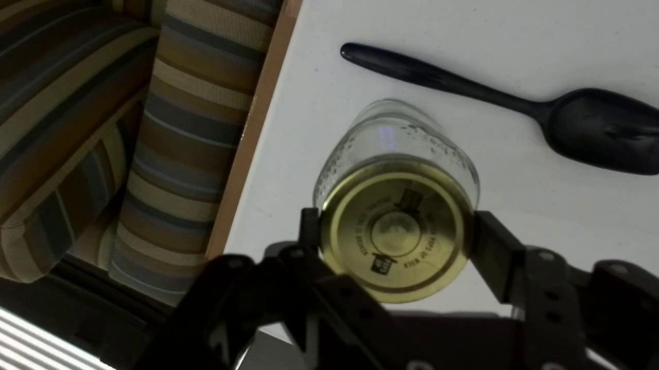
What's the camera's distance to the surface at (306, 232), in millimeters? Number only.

137

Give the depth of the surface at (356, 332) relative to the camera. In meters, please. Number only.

0.081

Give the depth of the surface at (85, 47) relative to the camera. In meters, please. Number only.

0.460

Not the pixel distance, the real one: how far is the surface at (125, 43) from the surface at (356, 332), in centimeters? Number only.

53.1

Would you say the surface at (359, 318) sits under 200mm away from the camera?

yes

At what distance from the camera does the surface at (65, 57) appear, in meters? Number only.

0.441

